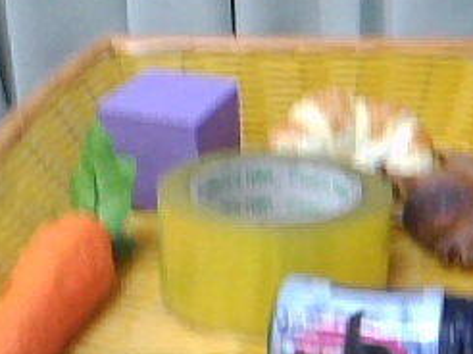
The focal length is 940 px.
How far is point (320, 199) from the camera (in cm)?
47.8
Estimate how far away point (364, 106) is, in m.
0.544
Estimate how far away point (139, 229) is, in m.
0.523
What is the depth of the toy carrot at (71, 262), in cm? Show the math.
Physical size ≈ 4.2 cm
Edges: (31, 239), (113, 286)
Apparent size = √((113 − 31)² + (286 − 239)²) = 95 px
Distance from the camera = focal length × physical size ÷ apparent size = 940 × 4.2 ÷ 95 = 41.6 cm
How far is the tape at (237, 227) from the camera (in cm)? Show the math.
Physical size ≈ 10.3 cm
Edges: (160, 245), (389, 245)
Apparent size = 389 − 160 = 229 px
Distance from the camera = focal length × physical size ÷ apparent size = 940 × 10.3 ÷ 229 = 42.3 cm
